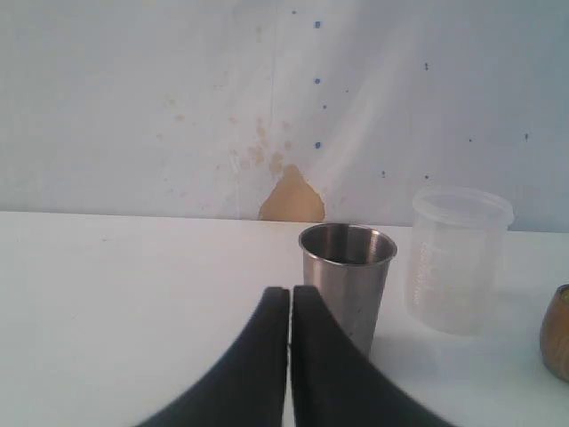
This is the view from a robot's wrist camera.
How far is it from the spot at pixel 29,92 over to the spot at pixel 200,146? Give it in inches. ~11 inches
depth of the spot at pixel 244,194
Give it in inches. ~29 inches
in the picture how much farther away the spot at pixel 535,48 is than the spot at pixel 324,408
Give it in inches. ~24 inches
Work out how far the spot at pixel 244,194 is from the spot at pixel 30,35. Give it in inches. ~16 inches
